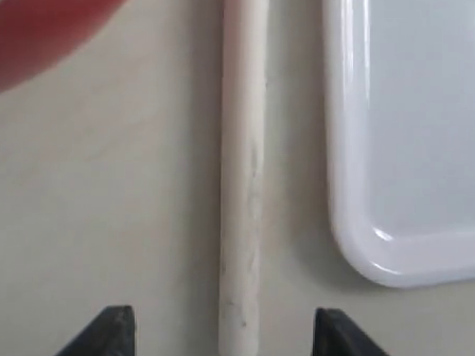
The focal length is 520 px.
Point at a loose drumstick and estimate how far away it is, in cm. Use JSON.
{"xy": [243, 166], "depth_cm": 17.6}
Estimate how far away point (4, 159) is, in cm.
16.6
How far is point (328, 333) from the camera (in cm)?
10.4
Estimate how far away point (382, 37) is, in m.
0.18
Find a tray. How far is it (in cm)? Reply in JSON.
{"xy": [460, 114], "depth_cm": 18.7}
